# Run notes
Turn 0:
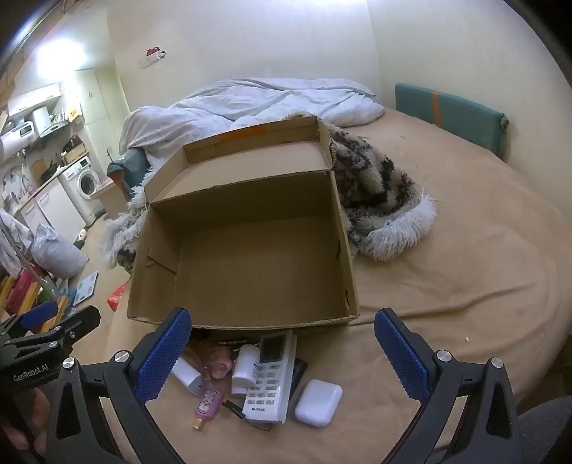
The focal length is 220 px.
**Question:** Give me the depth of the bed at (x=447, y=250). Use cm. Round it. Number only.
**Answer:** 32

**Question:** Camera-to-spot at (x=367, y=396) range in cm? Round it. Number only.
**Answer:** 20

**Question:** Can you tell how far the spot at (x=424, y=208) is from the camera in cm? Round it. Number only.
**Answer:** 32

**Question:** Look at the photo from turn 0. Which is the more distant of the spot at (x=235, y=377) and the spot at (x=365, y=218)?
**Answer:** spot at (x=365, y=218)

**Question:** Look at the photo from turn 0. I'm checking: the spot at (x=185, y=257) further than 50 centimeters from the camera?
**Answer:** no

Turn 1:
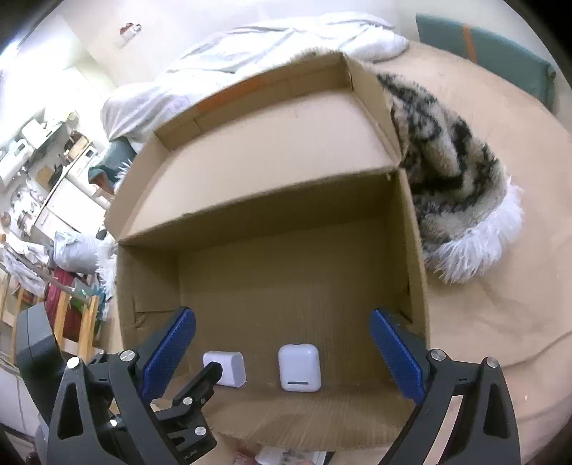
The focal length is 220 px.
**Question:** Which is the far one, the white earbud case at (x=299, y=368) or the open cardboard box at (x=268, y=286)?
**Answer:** open cardboard box

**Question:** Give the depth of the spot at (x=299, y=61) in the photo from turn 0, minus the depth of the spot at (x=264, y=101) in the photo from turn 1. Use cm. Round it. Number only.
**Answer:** 103

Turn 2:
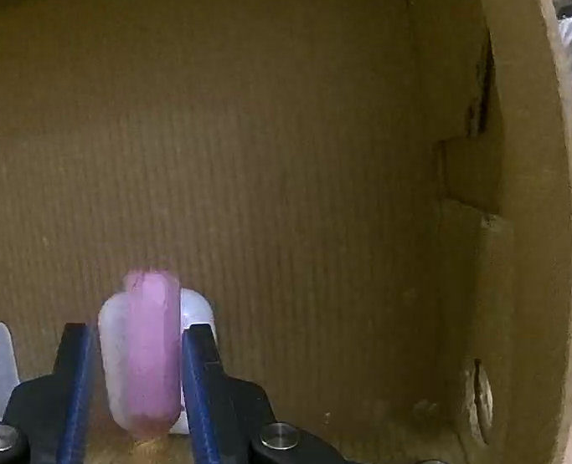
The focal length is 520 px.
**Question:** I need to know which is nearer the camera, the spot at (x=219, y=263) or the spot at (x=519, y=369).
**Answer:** spot at (x=519, y=369)

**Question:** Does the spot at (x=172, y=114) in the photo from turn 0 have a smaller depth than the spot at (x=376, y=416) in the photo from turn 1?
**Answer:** no

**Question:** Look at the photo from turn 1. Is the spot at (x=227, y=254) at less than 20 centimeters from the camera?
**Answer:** no

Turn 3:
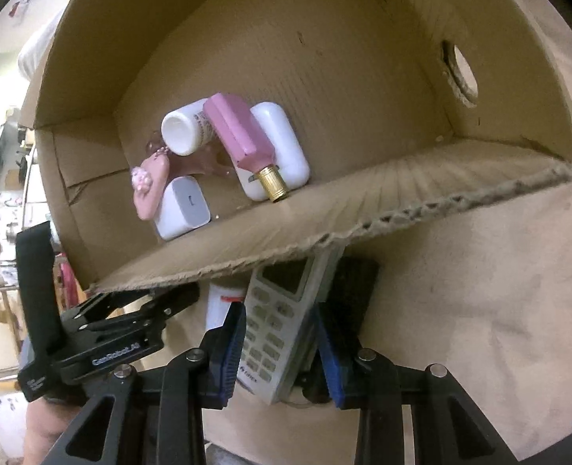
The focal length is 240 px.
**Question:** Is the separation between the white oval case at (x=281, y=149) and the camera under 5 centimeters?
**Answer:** no

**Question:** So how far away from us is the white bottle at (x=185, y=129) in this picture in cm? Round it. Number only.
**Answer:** 10

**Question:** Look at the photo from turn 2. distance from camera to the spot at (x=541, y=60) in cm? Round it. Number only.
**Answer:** 7

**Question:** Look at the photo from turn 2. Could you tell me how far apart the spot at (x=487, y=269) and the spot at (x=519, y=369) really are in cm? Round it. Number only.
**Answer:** 3

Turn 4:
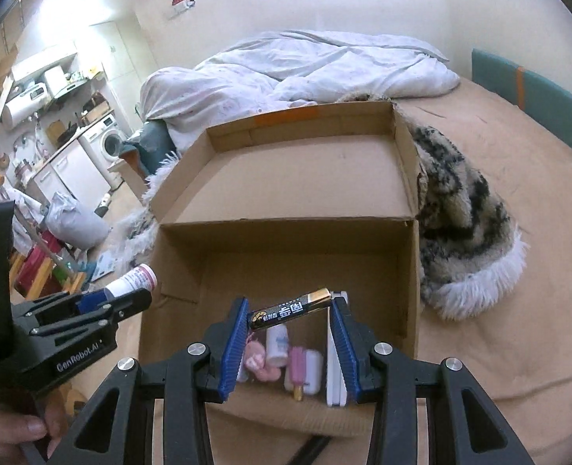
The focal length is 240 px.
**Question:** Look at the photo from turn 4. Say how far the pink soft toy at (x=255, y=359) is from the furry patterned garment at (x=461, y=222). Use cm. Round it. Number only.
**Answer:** 30

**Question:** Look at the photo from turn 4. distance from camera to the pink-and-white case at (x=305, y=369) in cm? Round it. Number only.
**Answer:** 23

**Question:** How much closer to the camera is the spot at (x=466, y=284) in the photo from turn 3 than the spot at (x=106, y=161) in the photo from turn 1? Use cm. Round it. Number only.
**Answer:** 30

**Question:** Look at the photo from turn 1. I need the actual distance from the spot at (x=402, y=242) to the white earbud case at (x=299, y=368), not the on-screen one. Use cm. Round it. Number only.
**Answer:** 15

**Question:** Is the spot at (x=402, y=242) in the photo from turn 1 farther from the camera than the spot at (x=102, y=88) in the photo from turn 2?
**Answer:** no

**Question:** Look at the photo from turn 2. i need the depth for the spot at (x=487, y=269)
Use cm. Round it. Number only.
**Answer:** 12

